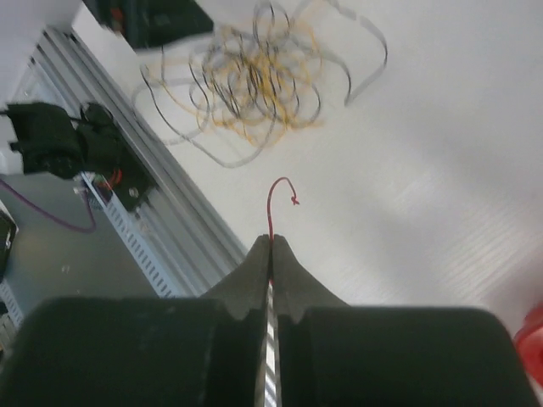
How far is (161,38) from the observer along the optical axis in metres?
0.282

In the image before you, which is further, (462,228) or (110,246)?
(110,246)

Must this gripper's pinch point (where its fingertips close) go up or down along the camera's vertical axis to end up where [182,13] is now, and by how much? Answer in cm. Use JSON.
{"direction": "up", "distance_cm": 18.6}

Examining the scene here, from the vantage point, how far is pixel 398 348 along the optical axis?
0.100 ft

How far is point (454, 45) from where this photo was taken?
0.316 m

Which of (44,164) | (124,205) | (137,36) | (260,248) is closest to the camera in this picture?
(260,248)

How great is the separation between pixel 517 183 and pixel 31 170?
0.536 m

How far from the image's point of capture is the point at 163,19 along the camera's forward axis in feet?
0.901

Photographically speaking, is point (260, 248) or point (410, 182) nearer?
point (260, 248)

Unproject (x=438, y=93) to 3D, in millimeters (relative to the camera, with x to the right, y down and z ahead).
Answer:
(163, -113, 323)

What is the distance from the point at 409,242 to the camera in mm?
338

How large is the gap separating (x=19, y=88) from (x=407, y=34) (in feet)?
2.369

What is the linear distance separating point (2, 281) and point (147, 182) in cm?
48.3

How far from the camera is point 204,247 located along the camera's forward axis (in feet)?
1.495

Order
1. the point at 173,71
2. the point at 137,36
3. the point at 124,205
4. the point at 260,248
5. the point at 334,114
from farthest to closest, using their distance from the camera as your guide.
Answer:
the point at 124,205 → the point at 173,71 → the point at 334,114 → the point at 137,36 → the point at 260,248

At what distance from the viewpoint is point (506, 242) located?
0.984 ft

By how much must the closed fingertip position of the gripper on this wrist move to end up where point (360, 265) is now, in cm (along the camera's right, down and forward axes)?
(9.7, 4.6, 21.1)

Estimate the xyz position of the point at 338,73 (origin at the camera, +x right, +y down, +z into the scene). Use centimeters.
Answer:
(7.3, -15.0, 36.8)

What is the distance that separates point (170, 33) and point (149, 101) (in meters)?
0.234

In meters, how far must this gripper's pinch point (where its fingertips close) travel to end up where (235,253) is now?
0.291

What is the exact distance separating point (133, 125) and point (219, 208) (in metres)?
0.208

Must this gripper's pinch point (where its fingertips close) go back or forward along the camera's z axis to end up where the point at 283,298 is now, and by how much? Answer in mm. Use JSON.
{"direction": "back", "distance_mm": 70}

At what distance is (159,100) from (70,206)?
0.880 feet

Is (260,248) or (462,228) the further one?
(462,228)

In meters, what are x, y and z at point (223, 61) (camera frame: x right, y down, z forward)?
(-0.065, -0.194, 0.436)

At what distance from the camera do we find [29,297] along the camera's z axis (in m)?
0.655

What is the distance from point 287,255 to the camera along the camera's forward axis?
115 mm
